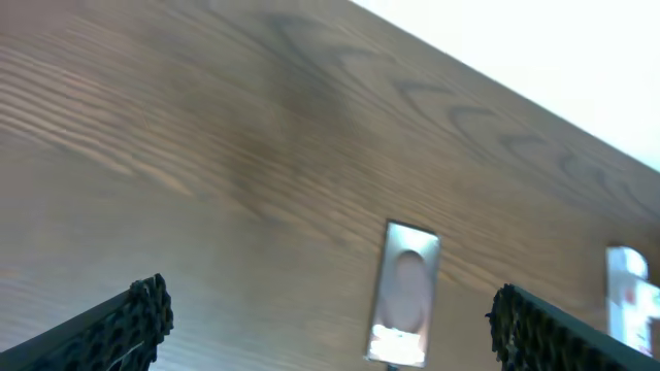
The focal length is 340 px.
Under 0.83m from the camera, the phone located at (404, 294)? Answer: yes
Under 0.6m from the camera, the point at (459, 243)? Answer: yes
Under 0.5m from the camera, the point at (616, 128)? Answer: no
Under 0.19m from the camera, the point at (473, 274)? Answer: no
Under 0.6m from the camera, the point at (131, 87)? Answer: yes
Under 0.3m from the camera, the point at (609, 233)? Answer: no
